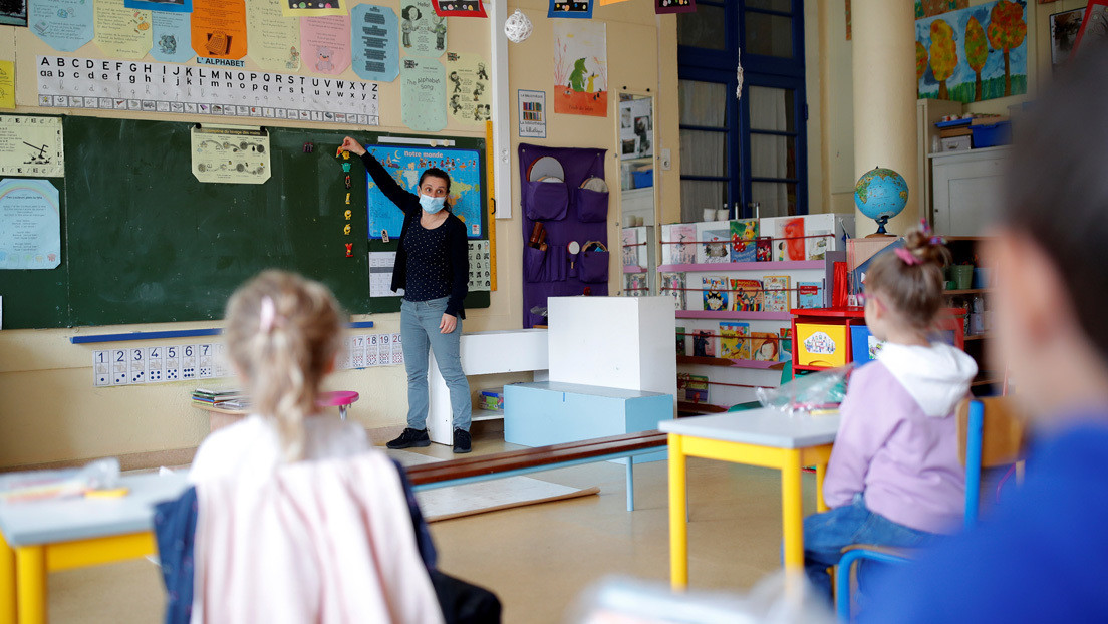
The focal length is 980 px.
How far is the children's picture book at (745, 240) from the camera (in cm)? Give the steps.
Endpoints: (744, 219), (744, 261)
Actual size ≈ 27.7 cm
Size in pixels = 261 - 219 = 42 px
Distance from the camera = focal length * actual size / size in pixels = 980 * 27.7 / 42 = 646.3 cm
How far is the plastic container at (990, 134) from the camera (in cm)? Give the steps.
Endpoints: (972, 137), (1011, 132)
Actual size ≈ 29.3 cm
Size in pixels = sqrt((1011 - 972)^2 + (137 - 132)^2) = 39 px
Distance from the camera = focal length * actual size / size in pixels = 980 * 29.3 / 39 = 736.3 cm
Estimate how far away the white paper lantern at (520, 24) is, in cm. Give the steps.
Endpoints: (506, 38), (528, 17)
Actual size ≈ 17.0 cm
Size in pixels = sqrt((528 - 506)^2 + (38 - 17)^2) = 30 px
Distance from the camera = focal length * actual size / size in pixels = 980 * 17.0 / 30 = 555.3 cm
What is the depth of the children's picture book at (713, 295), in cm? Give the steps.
Endpoints: (715, 275), (715, 310)
Actual size ≈ 23.9 cm
Size in pixels = 310 - 275 = 35 px
Distance from the camera = focal length * actual size / size in pixels = 980 * 23.9 / 35 = 669.2 cm
